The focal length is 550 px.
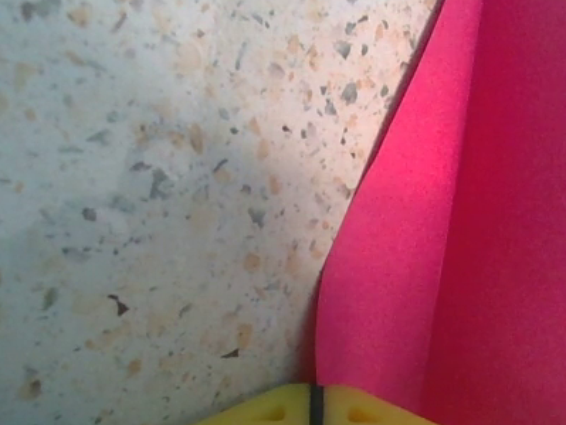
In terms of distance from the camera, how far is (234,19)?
0.07 metres

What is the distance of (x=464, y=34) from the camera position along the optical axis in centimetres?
10.6

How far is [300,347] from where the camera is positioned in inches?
3.65

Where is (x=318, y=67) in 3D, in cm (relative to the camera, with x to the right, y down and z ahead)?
(0.5, -2.2, 8.2)

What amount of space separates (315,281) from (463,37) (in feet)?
0.18

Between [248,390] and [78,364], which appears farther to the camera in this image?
[248,390]

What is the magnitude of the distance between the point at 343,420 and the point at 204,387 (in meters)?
0.02

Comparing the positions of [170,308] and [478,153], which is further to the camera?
[478,153]

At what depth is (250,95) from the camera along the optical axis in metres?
0.07

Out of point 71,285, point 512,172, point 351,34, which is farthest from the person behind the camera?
point 512,172

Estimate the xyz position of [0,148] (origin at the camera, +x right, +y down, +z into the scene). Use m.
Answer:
(-0.027, -0.006, 0.054)

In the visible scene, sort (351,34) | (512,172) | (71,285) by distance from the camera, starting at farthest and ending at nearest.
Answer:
(512,172)
(351,34)
(71,285)

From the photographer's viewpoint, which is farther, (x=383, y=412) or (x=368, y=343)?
(x=368, y=343)

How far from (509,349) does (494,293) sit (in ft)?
0.04

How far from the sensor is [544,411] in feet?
0.33

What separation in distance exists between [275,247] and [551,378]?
0.06 m

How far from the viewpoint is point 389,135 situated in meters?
0.10

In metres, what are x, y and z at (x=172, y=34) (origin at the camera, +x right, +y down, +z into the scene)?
(-0.013, -0.021, 0.064)

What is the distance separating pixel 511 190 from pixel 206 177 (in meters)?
0.06

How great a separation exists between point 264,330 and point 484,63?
69 millimetres

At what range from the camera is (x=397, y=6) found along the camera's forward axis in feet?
0.30

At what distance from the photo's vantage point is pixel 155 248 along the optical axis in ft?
0.23

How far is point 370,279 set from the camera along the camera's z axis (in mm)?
99
